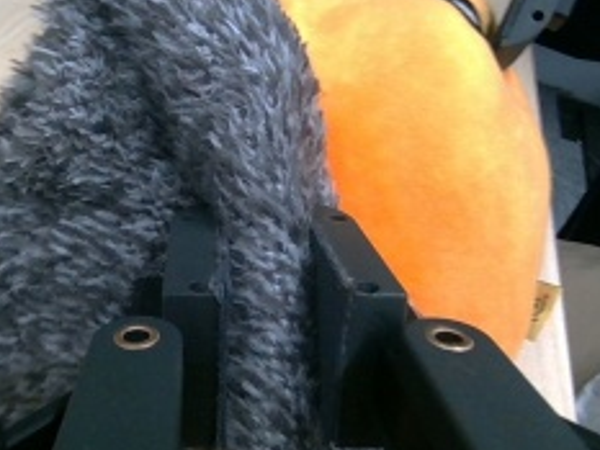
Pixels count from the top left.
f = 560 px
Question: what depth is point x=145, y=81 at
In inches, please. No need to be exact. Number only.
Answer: 3

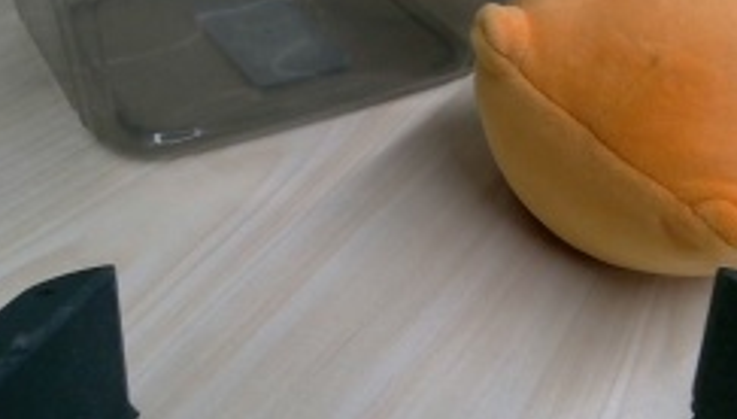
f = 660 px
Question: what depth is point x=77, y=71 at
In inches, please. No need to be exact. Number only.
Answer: 9

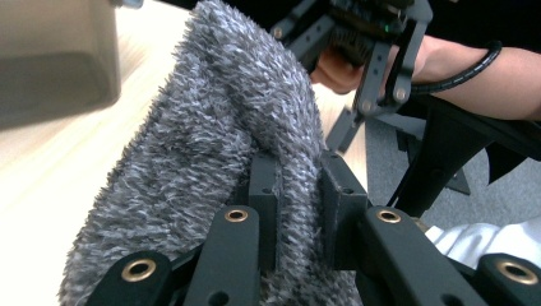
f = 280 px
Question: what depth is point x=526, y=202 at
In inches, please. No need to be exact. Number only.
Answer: 55

